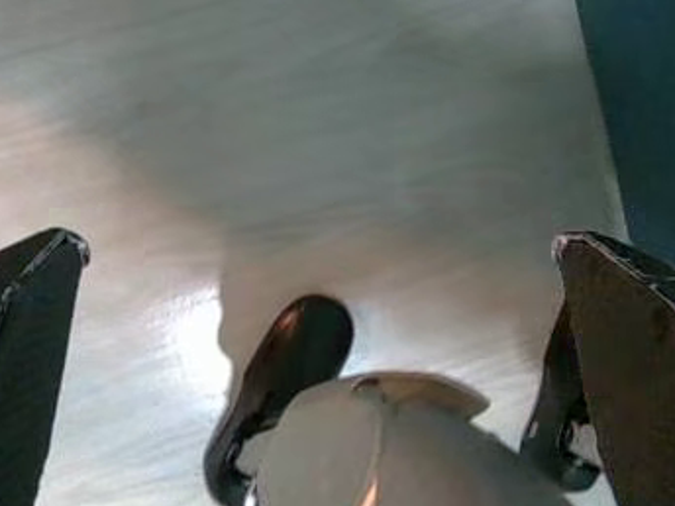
Question: If I'm looking through this camera, how far away is the spot at pixel (x=122, y=418)? Answer in centimeters.
Answer: about 66.5 cm

Question: From this vantage point, how far off is the spot at pixel (x=312, y=42)? Answer in centimeters.
Answer: about 63.6 cm

Question: What depth would a depth sensor at the camera report for the spot at pixel (x=450, y=8)? Answer in centimeters.
Answer: about 65.0 cm

Question: How far does the spot at pixel (x=104, y=399) lie from the point of view of this shot? Answer in centimeters.
Answer: about 66.2 cm

Question: Can you tell how far the spot at pixel (x=287, y=361) is from the camera? Answer in centimeters.
Answer: about 64.5 cm

